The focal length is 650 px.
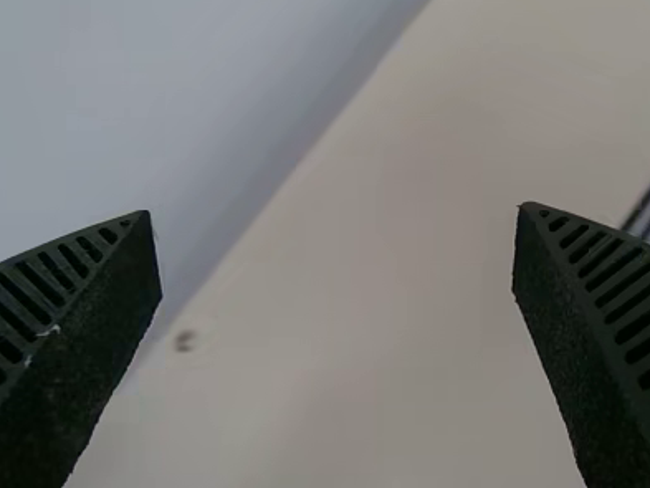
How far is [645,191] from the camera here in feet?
1.005

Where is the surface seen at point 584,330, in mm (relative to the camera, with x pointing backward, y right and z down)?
(-95, 39, 13)

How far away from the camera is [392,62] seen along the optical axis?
42.8 centimetres

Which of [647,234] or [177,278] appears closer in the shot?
[647,234]

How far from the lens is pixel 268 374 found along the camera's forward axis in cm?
37.4

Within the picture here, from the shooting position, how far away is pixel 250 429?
36.5 centimetres

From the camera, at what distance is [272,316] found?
0.389 metres

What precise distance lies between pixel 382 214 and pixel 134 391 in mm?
192

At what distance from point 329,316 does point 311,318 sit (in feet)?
0.039

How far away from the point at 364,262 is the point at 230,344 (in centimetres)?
9.7

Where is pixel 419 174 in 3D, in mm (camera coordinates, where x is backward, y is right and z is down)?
(-379, 56, -41)

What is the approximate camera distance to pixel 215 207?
0.453 m

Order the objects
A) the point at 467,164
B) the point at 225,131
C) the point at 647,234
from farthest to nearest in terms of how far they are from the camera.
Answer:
the point at 225,131, the point at 467,164, the point at 647,234

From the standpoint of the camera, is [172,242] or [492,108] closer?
[492,108]

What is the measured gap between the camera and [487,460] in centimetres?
29.5

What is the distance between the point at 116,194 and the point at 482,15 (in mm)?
257

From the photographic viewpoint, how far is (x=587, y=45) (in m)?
0.356

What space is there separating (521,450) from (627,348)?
0.222 m

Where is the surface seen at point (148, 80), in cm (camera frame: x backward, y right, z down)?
(-39.0, -10.5, -9.7)

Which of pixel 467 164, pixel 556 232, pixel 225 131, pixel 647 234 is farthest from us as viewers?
pixel 225 131

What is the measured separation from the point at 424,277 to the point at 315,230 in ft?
0.270

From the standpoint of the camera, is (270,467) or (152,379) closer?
(270,467)

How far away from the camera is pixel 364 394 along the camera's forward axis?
33.9cm
